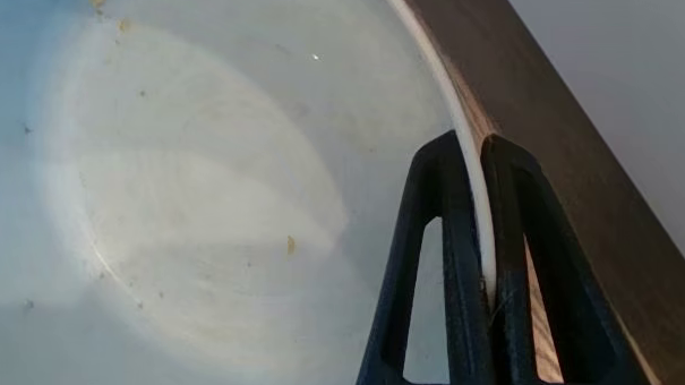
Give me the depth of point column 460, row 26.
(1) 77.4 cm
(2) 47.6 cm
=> 1
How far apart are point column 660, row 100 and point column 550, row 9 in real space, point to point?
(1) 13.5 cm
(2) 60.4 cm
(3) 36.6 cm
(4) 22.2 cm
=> 1
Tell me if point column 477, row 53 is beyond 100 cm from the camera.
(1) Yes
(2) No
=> 2
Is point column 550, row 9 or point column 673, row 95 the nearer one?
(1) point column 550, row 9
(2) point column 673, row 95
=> 2
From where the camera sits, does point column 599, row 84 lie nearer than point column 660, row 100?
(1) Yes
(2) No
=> 2
